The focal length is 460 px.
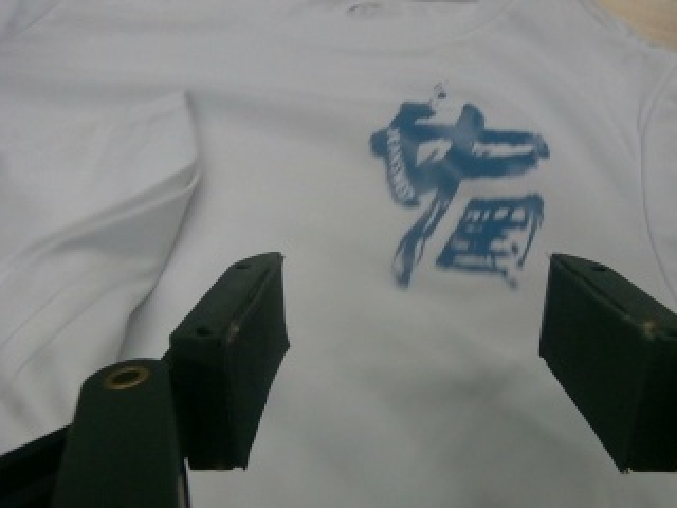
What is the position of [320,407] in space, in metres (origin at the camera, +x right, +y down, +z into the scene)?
(-0.005, 0.044, 0.134)

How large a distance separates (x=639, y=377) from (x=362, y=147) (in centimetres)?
13.2

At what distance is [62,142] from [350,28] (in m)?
0.133

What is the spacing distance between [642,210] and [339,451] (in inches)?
5.02

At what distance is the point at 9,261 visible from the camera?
0.169 m

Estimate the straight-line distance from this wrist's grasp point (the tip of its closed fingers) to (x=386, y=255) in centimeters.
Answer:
4.4

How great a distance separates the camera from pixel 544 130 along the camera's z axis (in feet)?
0.562

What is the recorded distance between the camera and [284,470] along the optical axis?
0.417 feet

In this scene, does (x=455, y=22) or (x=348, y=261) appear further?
(x=455, y=22)

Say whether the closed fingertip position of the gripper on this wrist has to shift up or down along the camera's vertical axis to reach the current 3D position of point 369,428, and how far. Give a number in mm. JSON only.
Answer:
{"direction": "down", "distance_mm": 43}

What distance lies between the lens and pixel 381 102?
18.7 centimetres

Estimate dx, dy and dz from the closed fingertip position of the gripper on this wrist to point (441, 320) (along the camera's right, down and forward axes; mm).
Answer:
(15, 14, 30)

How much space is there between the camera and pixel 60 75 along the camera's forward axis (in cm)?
21.6

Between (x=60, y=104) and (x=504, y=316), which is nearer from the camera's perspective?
(x=504, y=316)

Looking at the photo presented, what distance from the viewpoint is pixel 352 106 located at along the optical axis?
0.617ft

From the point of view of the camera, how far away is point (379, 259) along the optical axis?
0.154m

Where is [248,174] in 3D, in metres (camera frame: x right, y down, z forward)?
(-0.034, -0.030, 0.177)

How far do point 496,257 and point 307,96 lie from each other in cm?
10.3

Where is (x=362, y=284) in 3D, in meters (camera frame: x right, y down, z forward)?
(0.008, 0.010, 0.150)

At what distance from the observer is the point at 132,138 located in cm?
19.2

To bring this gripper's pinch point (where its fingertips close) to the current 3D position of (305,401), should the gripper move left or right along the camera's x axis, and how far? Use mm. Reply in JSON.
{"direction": "left", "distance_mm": 26}

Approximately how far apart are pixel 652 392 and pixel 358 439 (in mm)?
82

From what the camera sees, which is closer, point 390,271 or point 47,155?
point 390,271

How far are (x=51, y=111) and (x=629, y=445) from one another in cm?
23.5

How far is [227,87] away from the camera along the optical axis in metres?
0.201
